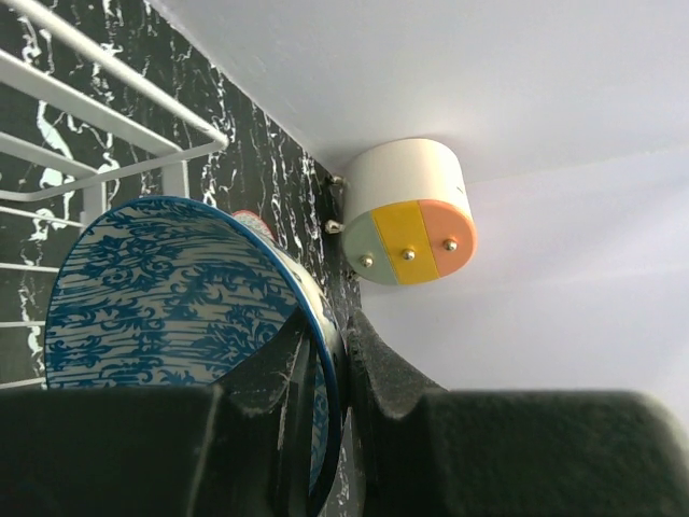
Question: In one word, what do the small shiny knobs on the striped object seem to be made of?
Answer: Metal

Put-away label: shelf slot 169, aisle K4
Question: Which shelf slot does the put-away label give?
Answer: The label gives shelf slot 169.

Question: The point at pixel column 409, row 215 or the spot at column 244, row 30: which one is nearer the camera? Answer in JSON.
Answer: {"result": "spot at column 244, row 30"}

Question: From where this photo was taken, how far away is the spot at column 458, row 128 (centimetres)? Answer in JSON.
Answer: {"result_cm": 72.8}

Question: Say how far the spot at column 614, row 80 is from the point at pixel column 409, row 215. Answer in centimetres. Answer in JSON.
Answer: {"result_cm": 36.5}

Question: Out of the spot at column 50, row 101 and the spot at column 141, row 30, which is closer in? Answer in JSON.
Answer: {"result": "spot at column 50, row 101"}

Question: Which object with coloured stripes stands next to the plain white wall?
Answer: A rounded white object with green, yellow and orange stripes on its front is next to the wall.

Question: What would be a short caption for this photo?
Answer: Gripper holding a blue patterned dish

